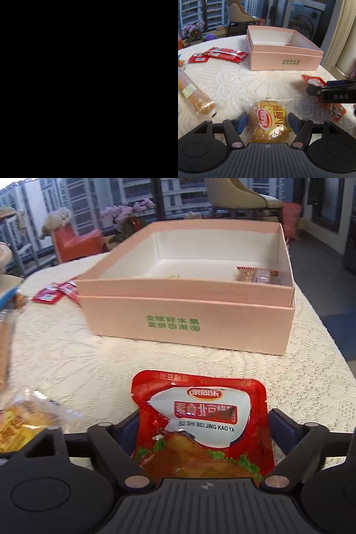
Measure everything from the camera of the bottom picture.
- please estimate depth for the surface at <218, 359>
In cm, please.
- ~20.0 centimeters
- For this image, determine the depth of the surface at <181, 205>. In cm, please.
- ~187.2 centimeters
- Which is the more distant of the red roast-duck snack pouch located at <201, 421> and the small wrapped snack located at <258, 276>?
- the small wrapped snack
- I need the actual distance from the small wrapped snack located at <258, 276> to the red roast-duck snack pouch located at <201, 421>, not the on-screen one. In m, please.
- ~0.194 meters
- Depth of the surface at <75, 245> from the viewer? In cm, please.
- ~150.2 centimeters
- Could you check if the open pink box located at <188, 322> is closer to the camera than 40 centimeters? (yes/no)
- yes
